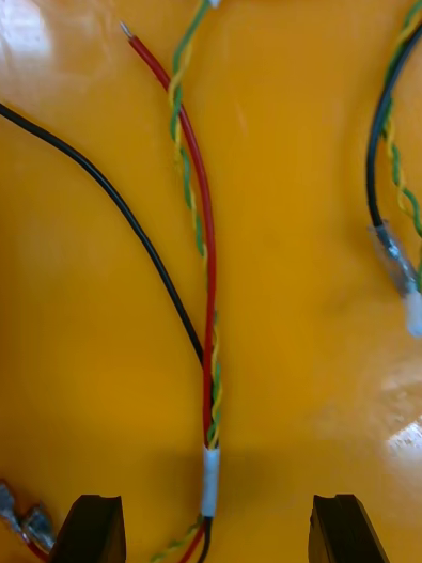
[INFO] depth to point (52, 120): 90 millimetres
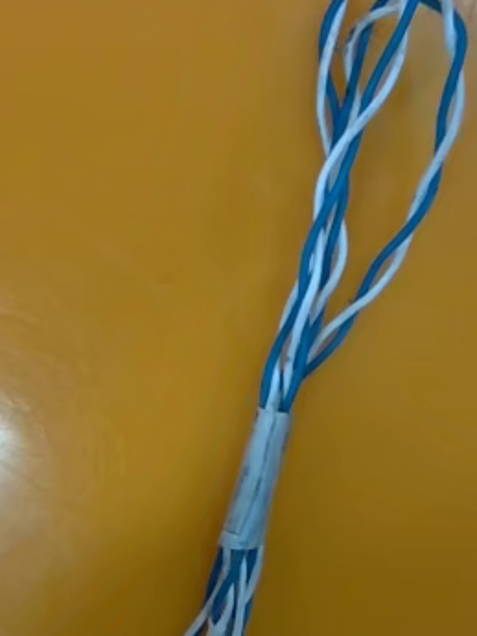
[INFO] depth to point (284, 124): 96 millimetres
